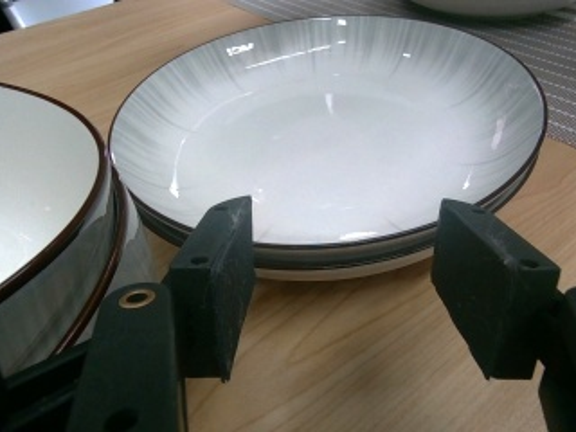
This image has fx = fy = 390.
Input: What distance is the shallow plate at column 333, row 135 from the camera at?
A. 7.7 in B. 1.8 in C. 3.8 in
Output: A. 7.7 in
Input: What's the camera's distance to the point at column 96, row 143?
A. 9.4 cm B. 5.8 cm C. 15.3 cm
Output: A. 9.4 cm
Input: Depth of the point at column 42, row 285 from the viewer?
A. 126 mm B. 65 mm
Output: B. 65 mm
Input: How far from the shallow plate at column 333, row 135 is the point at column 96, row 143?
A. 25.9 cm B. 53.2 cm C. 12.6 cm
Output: C. 12.6 cm
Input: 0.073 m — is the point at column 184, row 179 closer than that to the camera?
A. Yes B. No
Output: B. No
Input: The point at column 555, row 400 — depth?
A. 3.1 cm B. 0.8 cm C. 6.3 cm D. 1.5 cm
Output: C. 6.3 cm
